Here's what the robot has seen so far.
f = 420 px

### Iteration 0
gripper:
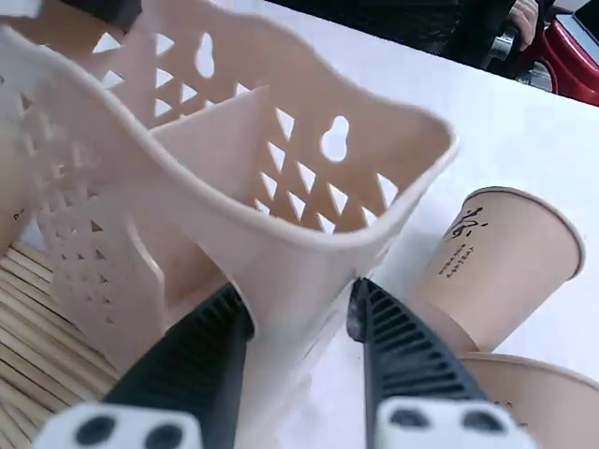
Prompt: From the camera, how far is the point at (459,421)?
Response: 75 mm.

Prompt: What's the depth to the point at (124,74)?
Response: 219 mm.

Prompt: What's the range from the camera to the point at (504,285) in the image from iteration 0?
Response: 241 mm.

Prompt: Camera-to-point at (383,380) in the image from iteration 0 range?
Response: 88 mm.


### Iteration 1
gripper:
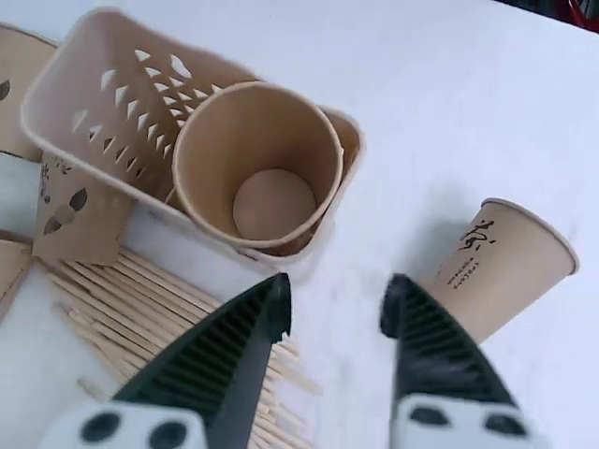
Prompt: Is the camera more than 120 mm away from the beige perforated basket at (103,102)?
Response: Yep.

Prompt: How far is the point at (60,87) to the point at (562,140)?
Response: 386 mm.

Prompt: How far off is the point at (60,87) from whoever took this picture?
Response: 203 mm.

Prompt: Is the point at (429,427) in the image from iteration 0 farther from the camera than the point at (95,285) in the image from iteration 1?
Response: Nope.


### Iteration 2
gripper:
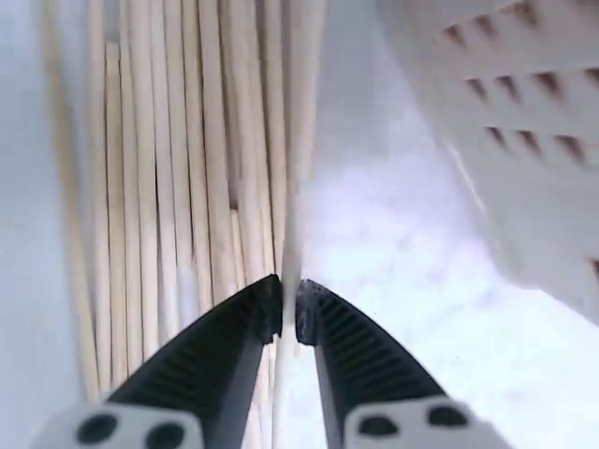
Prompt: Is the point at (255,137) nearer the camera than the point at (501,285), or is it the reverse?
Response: The point at (255,137).

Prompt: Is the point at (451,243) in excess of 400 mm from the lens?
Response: Nope.

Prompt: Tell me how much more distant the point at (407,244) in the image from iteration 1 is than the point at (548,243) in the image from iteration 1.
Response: 87 mm.

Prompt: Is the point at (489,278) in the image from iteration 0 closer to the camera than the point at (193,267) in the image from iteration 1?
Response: Yep.


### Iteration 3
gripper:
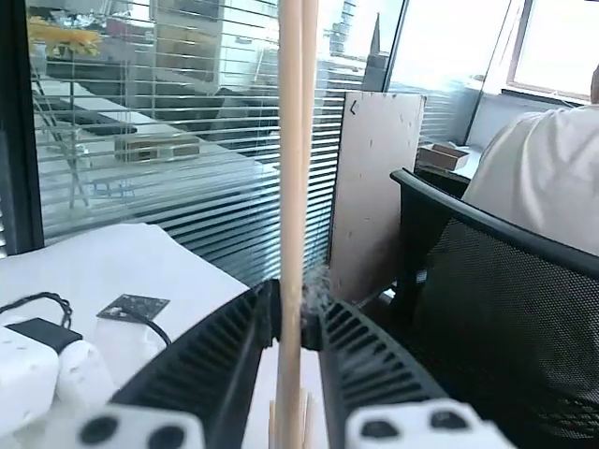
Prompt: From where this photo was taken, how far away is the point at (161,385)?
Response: 87 mm.

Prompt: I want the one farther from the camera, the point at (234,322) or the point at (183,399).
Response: The point at (234,322).

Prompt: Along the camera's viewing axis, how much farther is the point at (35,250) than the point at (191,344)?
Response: 531 mm.

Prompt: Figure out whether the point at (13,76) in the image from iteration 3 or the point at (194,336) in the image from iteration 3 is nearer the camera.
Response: The point at (194,336) in the image from iteration 3.

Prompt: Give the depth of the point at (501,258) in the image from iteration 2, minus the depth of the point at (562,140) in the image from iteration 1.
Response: -184 mm.

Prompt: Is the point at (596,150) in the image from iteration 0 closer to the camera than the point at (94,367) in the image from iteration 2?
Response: Nope.

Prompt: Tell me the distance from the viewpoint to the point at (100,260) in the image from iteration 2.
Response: 168 mm.

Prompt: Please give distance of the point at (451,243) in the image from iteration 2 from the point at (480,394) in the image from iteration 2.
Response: 83 mm.

